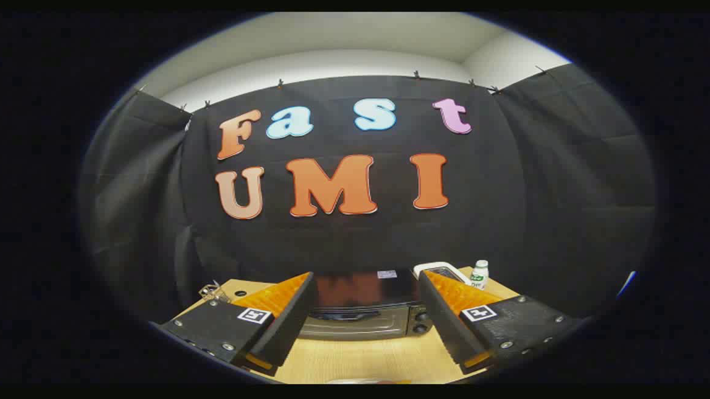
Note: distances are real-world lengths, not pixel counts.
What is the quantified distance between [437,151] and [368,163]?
350 millimetres

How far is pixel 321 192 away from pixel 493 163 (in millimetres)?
915

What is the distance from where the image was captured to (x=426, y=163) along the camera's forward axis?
0.894m

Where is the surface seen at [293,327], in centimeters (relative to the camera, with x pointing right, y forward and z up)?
(-3.7, 8.7, -8.3)

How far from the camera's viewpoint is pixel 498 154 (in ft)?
2.848

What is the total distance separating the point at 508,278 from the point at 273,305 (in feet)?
4.261

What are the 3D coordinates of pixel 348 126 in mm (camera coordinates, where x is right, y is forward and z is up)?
(-37, 913, 411)

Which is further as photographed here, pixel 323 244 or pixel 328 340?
pixel 323 244

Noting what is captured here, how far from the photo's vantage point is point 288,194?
92.6 centimetres

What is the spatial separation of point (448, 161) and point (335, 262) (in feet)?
2.590

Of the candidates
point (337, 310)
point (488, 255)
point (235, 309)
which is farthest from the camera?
point (488, 255)

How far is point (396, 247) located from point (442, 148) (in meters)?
0.601

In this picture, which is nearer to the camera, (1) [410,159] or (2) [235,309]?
(2) [235,309]

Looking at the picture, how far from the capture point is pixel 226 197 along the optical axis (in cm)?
94.5

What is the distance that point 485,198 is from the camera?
0.865 metres

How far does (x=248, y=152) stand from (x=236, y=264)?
28.19 inches

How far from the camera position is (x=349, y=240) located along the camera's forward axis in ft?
2.984

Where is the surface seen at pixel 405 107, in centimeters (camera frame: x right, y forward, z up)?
(25.2, 90.5, 55.1)

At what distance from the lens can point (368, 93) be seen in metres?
0.917

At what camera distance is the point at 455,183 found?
0.885m

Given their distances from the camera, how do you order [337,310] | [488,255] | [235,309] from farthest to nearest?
[488,255] → [337,310] → [235,309]

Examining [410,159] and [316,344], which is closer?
[316,344]

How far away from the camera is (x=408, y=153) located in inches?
35.39
